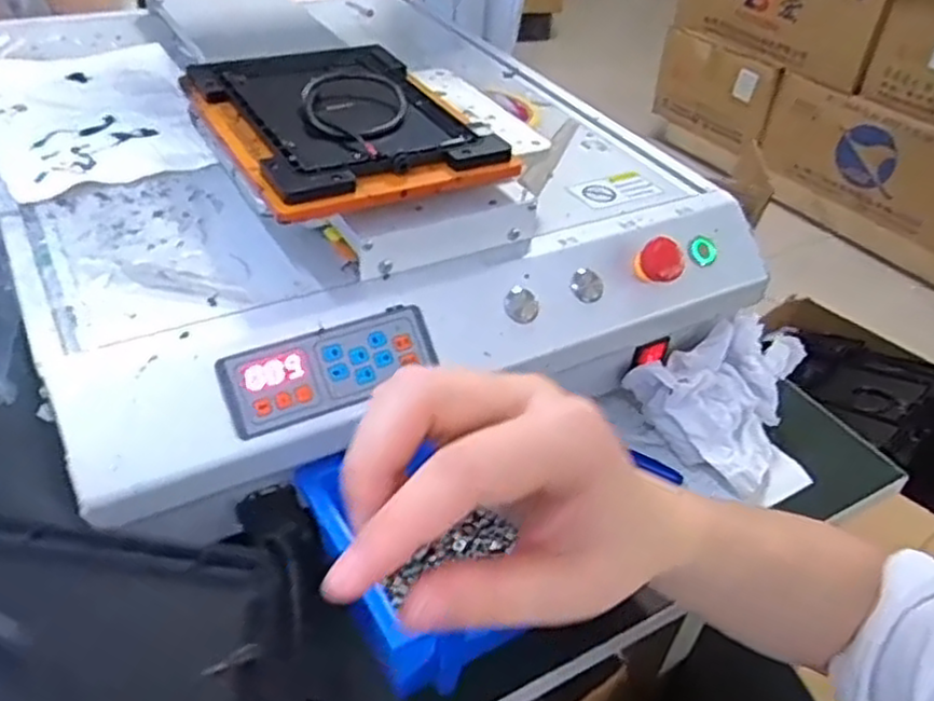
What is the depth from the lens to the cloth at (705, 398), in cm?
55.5
